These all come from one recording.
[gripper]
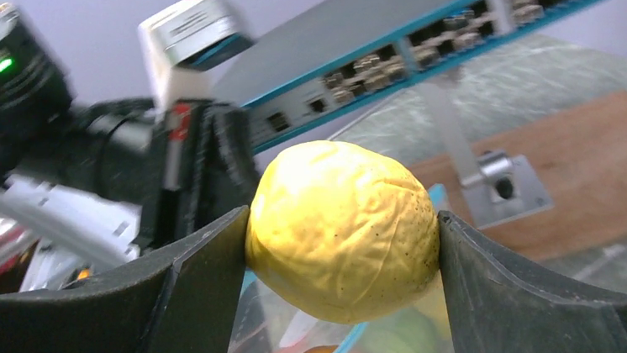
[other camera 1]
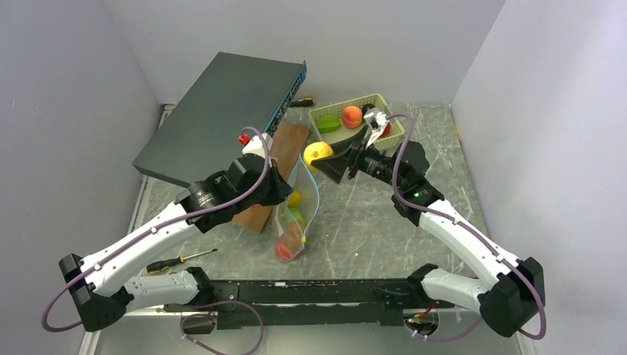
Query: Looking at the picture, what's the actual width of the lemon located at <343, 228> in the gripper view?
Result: 7.0 centimetres.
